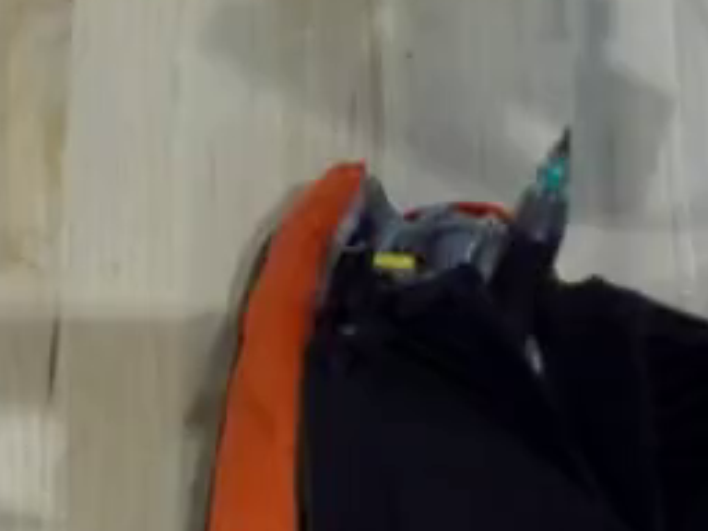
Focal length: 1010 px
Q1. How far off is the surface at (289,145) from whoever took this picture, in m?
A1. 0.430 meters.

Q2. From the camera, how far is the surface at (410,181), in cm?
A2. 44.1 centimeters.

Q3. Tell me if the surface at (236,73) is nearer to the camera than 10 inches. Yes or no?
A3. No.

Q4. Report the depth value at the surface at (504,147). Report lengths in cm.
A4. 45.5 centimeters.

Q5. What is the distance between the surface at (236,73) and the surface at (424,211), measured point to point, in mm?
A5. 105 millimeters.

